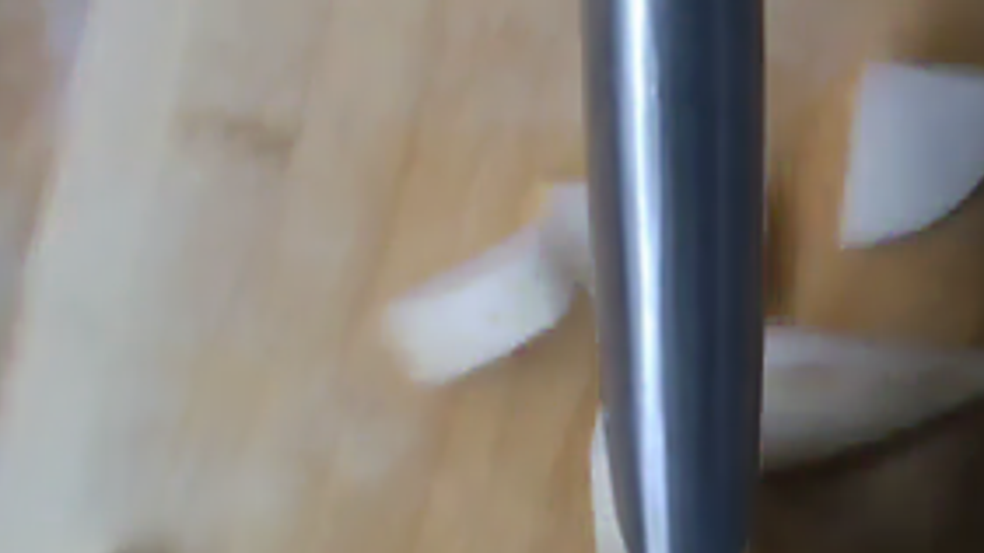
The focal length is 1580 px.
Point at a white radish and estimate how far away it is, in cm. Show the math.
Position in the image: (936, 113)
Endpoints: (920, 228), (941, 68)
Size in the image = √((941 − 920)² + (228 − 68)²) = 161 px
Real size ≈ 2.8 cm
Depth = focal length × real size / size in the image = 1580 × 2.8 / 161 = 27.5 cm
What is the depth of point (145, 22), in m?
0.283
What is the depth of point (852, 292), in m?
0.287
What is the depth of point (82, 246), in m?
0.292
